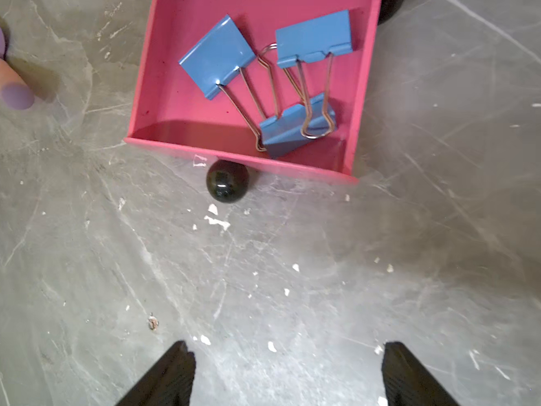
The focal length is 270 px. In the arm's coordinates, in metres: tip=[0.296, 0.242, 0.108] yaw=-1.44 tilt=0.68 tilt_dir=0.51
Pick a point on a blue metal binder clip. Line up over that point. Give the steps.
Blue metal binder clip: at (222, 54)
Spot straight below the gripper: (327, 301)
Offset right in the picture ~ -0.073 m
Offset up in the picture ~ 0.171 m
Picture right, in the arm's axes = (cos(yaw), sin(yaw)) = (cos(-1.44), sin(-1.44)) = (0.130, -0.991)
Picture up, in the arm's axes = (-sin(yaw), cos(yaw)) = (0.991, 0.130)
Move = offset right * picture right + offset up * picture up = -0.073 * (0.130, -0.991) + 0.171 * (0.991, 0.130) = (0.160, 0.095) m
New position = tip + move = (0.296, 0.242) + (0.160, 0.095) = (0.456, 0.337) m
Distance to move = sqrt(0.160**2 + 0.095**2) = 0.186 m
Already lined up (within 0.02 m)? 0.186 >= 0.02, so no
